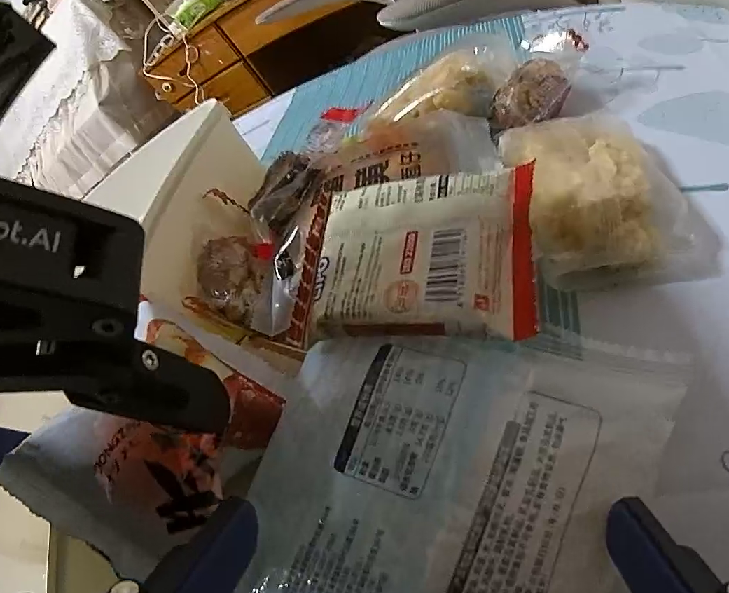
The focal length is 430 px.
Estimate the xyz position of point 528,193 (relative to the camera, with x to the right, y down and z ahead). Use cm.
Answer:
(5.9, -4.0, 14.9)

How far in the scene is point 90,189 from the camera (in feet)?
4.80

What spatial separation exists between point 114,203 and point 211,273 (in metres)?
0.22

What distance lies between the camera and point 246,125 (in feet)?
1.48

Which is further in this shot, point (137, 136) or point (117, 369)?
point (137, 136)

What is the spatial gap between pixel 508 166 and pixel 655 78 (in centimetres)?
15.6

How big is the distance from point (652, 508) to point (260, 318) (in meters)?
0.20

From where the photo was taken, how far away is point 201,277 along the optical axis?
225 mm

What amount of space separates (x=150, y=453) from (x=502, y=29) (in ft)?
1.34

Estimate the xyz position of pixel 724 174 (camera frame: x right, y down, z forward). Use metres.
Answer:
(0.181, -0.076, 0.160)

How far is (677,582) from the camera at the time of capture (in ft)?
0.18

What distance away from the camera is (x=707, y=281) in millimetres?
141

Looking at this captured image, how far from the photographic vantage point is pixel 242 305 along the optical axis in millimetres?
218

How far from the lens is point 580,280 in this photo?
0.17 metres

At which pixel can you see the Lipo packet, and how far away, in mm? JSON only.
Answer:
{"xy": [431, 259], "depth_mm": 151}

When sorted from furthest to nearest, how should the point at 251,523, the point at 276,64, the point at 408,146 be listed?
the point at 276,64 → the point at 408,146 → the point at 251,523

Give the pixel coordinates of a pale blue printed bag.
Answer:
(445, 526)

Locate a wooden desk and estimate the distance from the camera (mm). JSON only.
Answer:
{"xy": [251, 30], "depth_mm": 1012}

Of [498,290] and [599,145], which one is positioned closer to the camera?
[498,290]

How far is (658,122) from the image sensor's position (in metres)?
0.20
